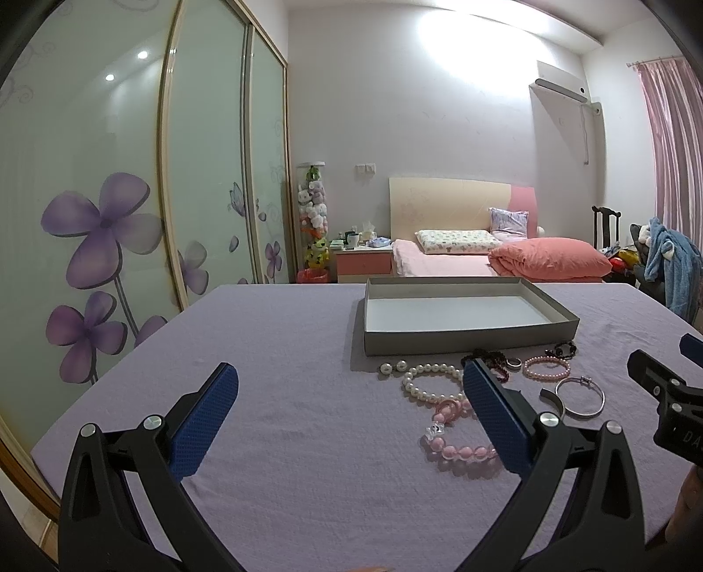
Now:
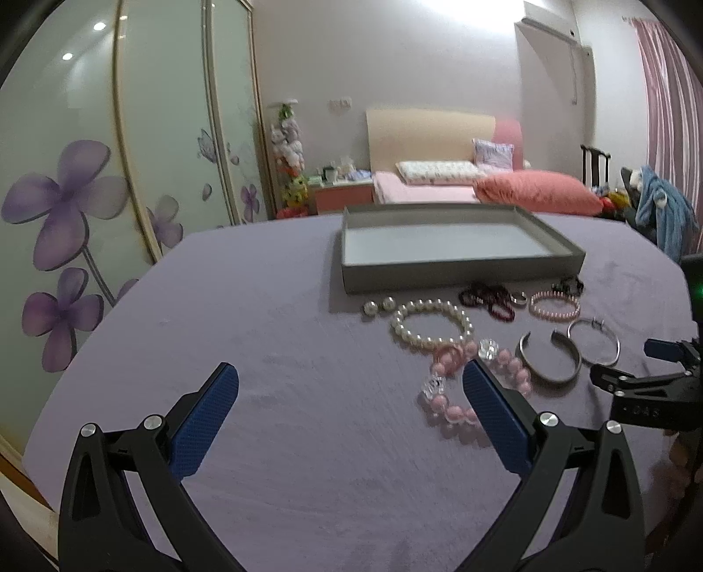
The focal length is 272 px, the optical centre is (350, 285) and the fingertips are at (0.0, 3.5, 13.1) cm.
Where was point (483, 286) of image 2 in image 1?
[484, 353]
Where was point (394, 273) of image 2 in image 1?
[408, 339]
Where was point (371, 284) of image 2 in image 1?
[387, 349]
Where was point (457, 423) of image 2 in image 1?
[451, 460]
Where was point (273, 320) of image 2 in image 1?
[301, 373]
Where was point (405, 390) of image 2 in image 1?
[410, 434]
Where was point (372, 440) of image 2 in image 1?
[381, 470]
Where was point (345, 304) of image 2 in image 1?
[364, 364]
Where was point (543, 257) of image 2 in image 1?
[541, 325]
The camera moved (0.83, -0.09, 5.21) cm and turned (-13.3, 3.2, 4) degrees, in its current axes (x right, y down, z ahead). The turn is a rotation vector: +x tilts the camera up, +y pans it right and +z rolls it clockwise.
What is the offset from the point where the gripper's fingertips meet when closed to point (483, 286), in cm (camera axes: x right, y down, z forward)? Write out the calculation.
Match in image 1: (484, 353)
Lens distortion: too large to triangulate
Estimated depth ≈ 27.1 cm
Right of the camera ≈ 14.5 cm
Down from the camera ≈ 0.1 cm
From the fingertips = (right, down, depth) − fingertips = (14.5, 0.1, 27.1) − (0.0, 3.5, 13.1) = (14.5, -3.4, 14.0) cm
Between the fingers? no
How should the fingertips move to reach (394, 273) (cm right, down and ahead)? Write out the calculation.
Match in image 1: (408, 339)
Lens distortion: small
Without the rotation = (408, 339) rotated by (13.3, -3.2, -4) degrees = (393, 271)
Parallax in y = 271 − 273 = -2 px, too small to triangulate
Estimated depth ≈ 27.0 cm
Right of the camera ≈ 4.5 cm
Down from the camera ≈ -1.3 cm
From the fingertips = (right, down, depth) − fingertips = (4.5, -1.3, 27.0) − (0.0, 3.5, 13.1) = (4.5, -4.8, 13.9) cm
Between the fingers? no
